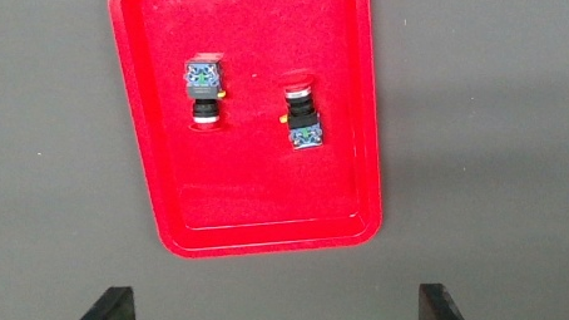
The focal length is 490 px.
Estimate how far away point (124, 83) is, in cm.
54.7
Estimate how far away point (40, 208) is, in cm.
59.8
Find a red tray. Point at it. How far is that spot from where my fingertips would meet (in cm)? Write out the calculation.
Where the fingertips would meet: at (279, 317), depth ≈ 16.4 cm
Red tray: at (257, 191), depth ≈ 58.8 cm
Forward = object depth - fingertip depth = 58.8 - 16.4 = 42.4 cm
Right of the fingertips ≈ -5.3 cm
Down from the fingertips ≈ 0.8 cm
Total distance = √(forward² + right² + down²) = √(42.4² + (-5.3)² + 0.8²) = 42.7 cm
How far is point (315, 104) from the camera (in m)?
0.553
